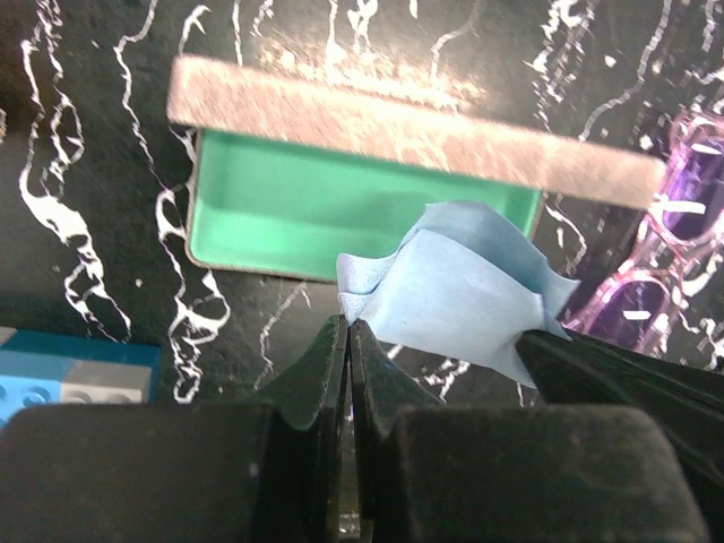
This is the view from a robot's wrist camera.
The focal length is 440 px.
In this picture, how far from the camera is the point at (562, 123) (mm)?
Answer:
220 millimetres
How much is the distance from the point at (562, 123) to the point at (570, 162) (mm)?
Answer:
99 millimetres
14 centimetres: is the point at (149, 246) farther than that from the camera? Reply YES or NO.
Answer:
YES
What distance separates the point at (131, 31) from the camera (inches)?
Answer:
6.9 inches
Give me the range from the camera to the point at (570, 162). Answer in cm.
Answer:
13.7 centimetres
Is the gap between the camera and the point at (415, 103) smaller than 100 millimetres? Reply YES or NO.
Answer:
NO
